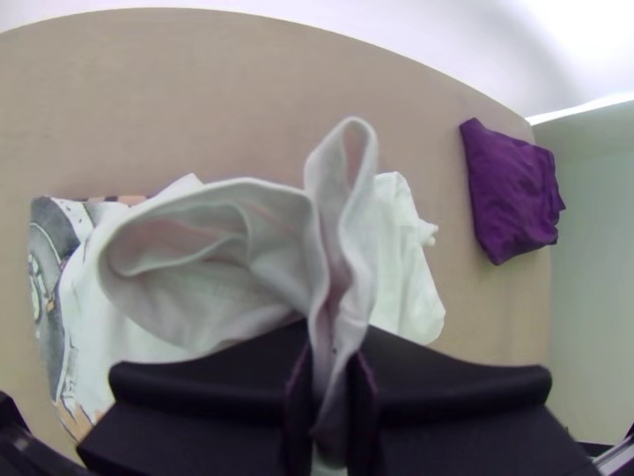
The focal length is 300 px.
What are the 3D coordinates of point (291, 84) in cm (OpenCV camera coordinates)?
(-2.8, -15.8, 28.4)

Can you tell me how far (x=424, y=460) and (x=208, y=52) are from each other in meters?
0.33

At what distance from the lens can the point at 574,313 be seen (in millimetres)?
1235

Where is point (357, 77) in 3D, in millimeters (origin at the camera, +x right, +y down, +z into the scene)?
(46, -192, 324)

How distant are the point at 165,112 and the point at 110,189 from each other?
82 mm

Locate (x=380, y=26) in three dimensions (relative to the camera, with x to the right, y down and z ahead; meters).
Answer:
(0.093, -0.323, 0.373)

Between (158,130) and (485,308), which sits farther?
(485,308)

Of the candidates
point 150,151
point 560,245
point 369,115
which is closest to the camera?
point 150,151

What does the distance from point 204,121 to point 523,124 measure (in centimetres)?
66.3

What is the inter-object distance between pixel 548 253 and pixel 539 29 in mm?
489

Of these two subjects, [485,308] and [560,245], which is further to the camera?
[560,245]

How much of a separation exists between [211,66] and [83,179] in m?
0.16

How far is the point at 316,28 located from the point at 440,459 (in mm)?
393

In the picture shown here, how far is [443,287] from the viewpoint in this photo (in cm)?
36.5

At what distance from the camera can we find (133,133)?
0.701 ft

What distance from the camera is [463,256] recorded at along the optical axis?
1.276ft

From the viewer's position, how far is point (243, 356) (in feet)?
0.20

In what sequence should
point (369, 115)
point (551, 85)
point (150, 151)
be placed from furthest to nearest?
1. point (551, 85)
2. point (369, 115)
3. point (150, 151)

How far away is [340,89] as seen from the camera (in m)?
0.31

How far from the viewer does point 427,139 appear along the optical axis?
14.63 inches

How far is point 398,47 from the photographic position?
0.42 meters

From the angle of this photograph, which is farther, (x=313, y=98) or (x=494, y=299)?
(x=494, y=299)

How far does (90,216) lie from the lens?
0.609 feet
